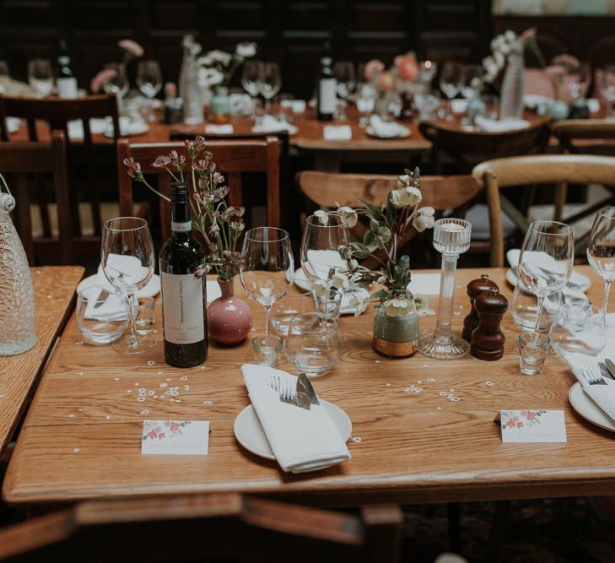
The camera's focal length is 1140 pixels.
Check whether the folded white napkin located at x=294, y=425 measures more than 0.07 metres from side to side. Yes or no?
Yes.
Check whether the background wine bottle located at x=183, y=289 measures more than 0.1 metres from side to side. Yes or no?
No.
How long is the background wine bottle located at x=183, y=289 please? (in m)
0.28 metres.
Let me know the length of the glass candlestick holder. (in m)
0.23 metres.
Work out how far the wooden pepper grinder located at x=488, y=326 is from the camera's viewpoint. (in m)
1.84 metres.
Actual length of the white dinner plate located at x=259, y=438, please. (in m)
0.17 metres.
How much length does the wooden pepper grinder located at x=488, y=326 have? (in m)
0.12 metres.
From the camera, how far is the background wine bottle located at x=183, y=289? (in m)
1.73 metres.
